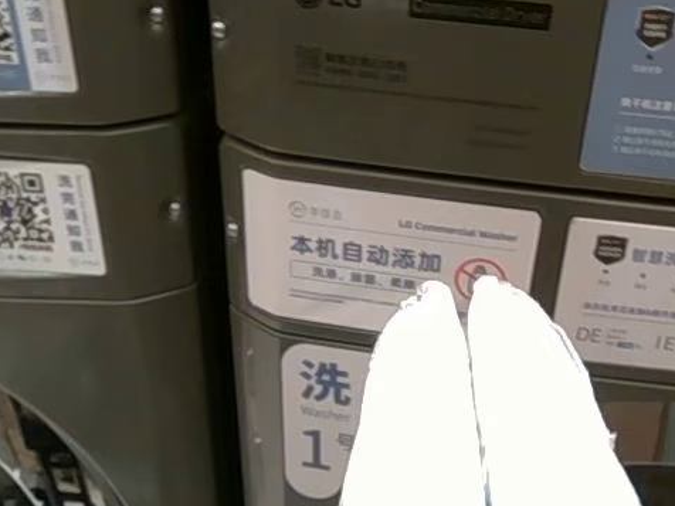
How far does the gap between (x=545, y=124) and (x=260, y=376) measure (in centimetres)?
29.7

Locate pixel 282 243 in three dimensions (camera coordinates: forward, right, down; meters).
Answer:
(0.630, -0.036, -0.006)

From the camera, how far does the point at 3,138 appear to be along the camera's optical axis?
0.64 m

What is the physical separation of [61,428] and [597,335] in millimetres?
444

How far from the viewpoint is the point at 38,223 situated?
0.67 m

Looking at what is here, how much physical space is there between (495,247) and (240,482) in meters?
0.39

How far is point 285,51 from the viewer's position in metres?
0.56

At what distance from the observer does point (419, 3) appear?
1.724 ft

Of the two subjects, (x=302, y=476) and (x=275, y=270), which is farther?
(x=302, y=476)

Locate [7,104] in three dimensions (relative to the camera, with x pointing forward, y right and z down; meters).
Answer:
(0.625, -0.213, -0.095)

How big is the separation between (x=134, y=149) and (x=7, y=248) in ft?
0.41

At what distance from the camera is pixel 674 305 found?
0.58 meters

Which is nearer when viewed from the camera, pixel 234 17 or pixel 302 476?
pixel 234 17

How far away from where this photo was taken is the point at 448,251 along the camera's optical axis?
1.967 ft

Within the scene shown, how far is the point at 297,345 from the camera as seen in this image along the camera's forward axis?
0.67 m

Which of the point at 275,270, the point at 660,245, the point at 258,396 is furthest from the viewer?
the point at 258,396

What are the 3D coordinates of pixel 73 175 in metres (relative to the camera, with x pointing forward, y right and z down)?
(0.649, -0.179, -0.052)

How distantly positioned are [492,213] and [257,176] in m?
0.15

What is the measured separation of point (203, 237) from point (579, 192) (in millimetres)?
289

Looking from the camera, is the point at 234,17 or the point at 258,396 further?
the point at 258,396

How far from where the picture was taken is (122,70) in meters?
0.62

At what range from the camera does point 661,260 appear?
569mm

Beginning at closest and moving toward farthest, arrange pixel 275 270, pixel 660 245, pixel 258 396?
1. pixel 660 245
2. pixel 275 270
3. pixel 258 396
